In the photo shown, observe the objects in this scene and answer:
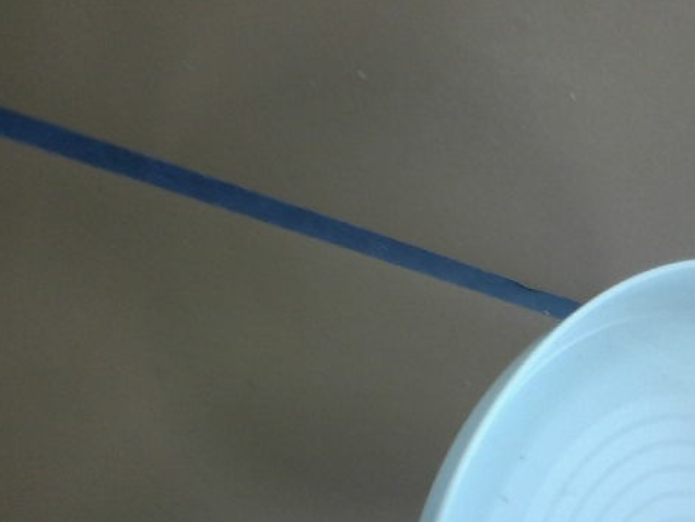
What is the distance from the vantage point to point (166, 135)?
9.88 inches

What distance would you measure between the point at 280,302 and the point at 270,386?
33 mm

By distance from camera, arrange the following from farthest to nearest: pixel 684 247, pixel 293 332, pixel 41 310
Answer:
pixel 684 247 → pixel 293 332 → pixel 41 310

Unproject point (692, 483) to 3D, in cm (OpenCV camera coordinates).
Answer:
(10.0, 6.4, 19.3)

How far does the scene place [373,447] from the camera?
0.27 meters

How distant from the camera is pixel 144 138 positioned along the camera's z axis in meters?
0.25

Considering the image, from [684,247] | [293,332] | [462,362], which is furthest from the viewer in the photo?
[684,247]

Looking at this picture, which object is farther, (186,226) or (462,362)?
(462,362)

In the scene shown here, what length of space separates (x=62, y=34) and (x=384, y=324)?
0.16 meters

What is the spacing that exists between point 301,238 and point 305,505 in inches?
4.17

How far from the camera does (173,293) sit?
0.825 feet

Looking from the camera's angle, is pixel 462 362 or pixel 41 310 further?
pixel 462 362

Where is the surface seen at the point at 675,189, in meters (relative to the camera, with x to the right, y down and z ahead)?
(0.151, -0.033, 0.316)

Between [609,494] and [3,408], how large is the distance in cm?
19.9

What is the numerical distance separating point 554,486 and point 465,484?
0.03m

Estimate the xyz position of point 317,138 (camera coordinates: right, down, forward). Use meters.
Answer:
(-0.012, -0.047, 0.267)

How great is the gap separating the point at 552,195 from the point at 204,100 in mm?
151

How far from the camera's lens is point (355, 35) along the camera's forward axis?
0.890ft

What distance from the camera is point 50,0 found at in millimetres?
240

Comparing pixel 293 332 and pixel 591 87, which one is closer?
pixel 293 332

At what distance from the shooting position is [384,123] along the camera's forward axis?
27.5cm

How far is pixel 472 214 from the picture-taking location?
0.940 ft

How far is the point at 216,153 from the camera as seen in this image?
25.6cm
